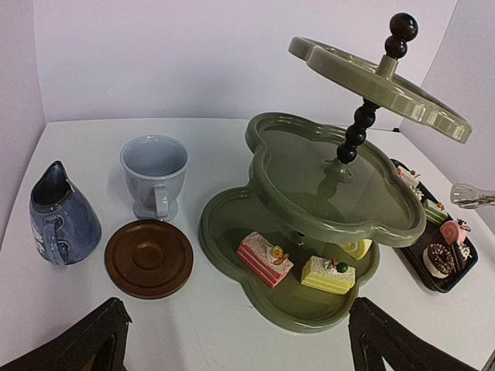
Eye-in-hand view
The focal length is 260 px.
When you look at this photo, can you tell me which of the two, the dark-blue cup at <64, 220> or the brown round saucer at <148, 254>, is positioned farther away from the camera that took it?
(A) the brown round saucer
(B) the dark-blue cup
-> (A) the brown round saucer
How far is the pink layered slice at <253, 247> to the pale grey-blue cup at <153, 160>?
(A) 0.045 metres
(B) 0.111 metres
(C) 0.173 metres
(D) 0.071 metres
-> (C) 0.173 metres
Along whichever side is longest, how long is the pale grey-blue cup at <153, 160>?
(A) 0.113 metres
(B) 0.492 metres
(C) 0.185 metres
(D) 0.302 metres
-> (A) 0.113 metres
